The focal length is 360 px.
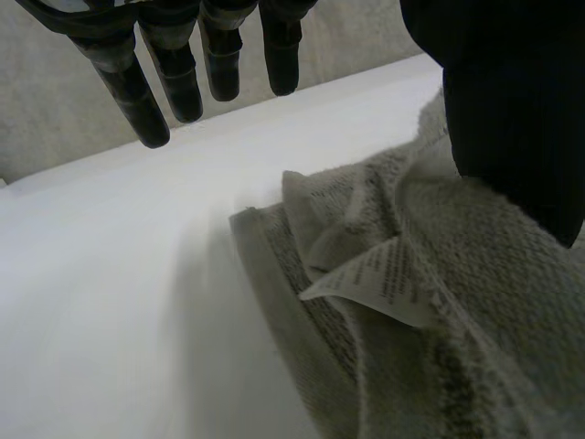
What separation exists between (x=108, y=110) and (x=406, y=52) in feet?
1.71

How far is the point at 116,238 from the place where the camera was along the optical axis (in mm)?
286

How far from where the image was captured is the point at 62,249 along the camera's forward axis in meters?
0.29

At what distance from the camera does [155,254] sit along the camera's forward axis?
0.808ft

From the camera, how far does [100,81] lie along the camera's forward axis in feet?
1.86

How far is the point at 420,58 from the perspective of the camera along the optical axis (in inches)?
23.72

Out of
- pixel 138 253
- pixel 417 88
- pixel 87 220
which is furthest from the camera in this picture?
pixel 417 88

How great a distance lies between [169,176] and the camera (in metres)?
0.39

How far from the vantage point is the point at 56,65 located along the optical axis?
0.55 meters

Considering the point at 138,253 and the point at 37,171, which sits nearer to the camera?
the point at 138,253

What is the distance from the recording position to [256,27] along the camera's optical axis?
57.4 centimetres

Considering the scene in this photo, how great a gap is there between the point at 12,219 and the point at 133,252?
0.833 feet

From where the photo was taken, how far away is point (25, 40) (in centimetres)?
52.6

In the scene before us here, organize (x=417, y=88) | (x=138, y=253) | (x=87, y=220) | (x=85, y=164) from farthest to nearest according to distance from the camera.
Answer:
1. (x=85, y=164)
2. (x=417, y=88)
3. (x=87, y=220)
4. (x=138, y=253)

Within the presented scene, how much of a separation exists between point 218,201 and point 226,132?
9.27 inches

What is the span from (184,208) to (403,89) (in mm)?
315

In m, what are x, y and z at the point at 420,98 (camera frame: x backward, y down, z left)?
(-0.395, -0.138, -0.141)

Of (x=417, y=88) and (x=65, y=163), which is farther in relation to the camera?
(x=65, y=163)

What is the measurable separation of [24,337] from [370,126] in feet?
1.06

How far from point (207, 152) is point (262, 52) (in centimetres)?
25.7

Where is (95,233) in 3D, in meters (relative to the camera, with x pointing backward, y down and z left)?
(-0.304, 0.010, 0.168)

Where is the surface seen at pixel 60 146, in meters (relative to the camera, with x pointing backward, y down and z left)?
(-0.599, -0.128, 0.391)
